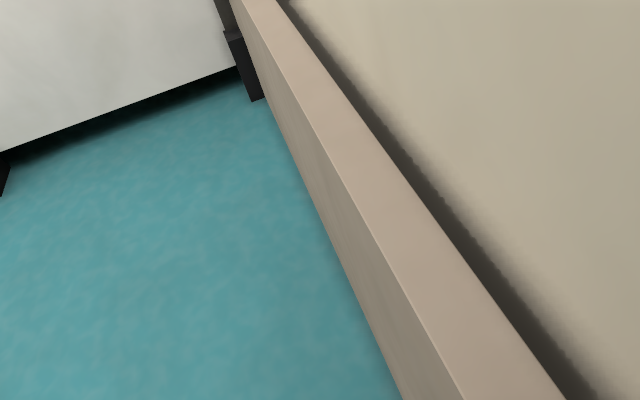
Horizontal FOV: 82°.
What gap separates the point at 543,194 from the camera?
0.759 feet

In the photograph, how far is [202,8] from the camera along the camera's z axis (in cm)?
127.2

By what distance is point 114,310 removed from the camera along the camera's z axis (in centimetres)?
99.8

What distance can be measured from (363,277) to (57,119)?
1.384 m

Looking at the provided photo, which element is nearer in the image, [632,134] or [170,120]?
[632,134]

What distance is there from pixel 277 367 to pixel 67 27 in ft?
4.018

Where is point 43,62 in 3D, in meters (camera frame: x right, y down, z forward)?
(-0.921, -0.458, 1.227)

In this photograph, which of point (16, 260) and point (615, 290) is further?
point (16, 260)

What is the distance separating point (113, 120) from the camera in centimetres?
159.9

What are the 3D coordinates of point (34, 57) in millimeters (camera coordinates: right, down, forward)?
(-937, -468, 1208)

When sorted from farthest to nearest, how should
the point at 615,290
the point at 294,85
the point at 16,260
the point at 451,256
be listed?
1. the point at 16,260
2. the point at 294,85
3. the point at 451,256
4. the point at 615,290

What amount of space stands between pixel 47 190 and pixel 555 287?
1.638 metres

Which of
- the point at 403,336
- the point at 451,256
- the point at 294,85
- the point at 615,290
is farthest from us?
the point at 294,85

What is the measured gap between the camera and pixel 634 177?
0.167m

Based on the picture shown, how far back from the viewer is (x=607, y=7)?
14.9cm

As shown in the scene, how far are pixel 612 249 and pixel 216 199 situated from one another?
3.620 feet

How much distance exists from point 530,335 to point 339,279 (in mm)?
629

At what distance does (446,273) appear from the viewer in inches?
12.11

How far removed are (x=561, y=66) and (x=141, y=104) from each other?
175.6 cm

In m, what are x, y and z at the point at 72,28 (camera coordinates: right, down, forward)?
(-0.798, -0.553, 1.187)

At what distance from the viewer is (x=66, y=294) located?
1062 mm

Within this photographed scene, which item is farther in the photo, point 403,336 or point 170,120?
point 170,120

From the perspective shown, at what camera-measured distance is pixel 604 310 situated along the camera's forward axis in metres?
0.219
